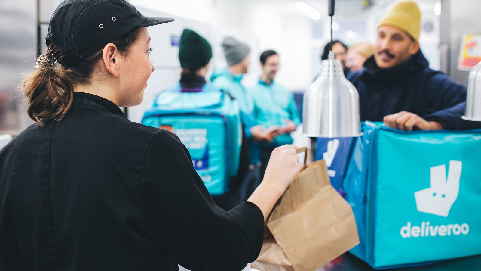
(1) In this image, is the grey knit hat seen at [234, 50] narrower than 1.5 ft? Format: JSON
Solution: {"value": true}
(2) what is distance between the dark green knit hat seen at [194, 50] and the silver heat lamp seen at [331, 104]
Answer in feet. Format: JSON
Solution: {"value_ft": 4.8}
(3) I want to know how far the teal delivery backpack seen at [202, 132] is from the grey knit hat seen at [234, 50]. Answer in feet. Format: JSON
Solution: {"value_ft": 4.9}
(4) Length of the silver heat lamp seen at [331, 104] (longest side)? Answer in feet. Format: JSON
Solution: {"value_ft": 0.9}
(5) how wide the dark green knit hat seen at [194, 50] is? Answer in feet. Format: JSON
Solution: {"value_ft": 0.7}
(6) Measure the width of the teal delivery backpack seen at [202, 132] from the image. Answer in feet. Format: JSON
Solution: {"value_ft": 1.1}
